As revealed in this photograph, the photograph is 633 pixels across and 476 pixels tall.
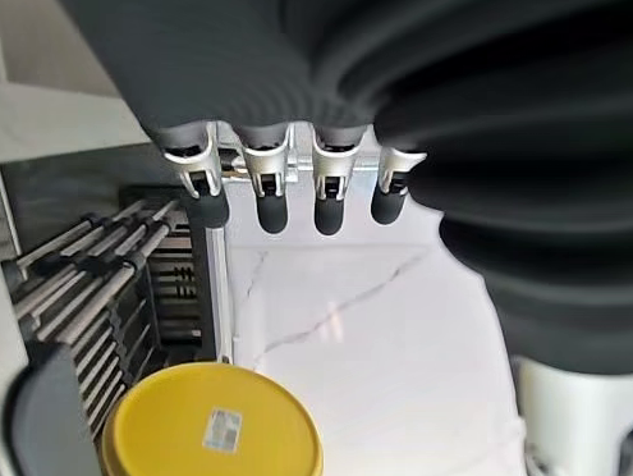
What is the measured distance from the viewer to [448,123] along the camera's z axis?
0.062 meters

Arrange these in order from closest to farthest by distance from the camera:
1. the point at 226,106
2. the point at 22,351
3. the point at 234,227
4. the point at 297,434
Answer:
the point at 226,106 < the point at 22,351 < the point at 297,434 < the point at 234,227

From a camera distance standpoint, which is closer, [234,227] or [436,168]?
[436,168]

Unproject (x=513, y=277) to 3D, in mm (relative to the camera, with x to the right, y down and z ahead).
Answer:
(33, 7, 65)

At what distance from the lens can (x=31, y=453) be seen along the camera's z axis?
4.55 inches

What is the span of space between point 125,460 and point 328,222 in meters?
0.233

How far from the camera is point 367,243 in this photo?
2.107ft

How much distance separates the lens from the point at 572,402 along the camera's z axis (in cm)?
7.2

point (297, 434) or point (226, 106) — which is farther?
point (297, 434)

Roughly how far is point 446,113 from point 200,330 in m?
0.460

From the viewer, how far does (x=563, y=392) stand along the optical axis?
73 millimetres

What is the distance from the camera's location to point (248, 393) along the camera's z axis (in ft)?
1.170

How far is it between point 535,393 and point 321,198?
11.2 cm

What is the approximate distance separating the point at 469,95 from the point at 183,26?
45 mm

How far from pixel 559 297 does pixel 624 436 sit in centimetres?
3.7

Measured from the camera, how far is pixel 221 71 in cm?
7.7

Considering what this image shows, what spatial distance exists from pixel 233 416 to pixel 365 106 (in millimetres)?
321

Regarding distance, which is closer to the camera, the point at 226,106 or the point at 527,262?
the point at 527,262

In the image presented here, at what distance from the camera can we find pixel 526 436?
88mm

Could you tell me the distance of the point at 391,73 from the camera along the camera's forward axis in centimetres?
6.4

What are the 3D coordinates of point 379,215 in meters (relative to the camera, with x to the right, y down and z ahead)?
(0.027, -0.010, 0.178)

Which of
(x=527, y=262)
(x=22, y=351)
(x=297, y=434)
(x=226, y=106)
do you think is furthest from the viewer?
(x=297, y=434)

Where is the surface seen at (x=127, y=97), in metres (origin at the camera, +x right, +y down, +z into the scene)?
(-0.039, -0.029, 0.088)
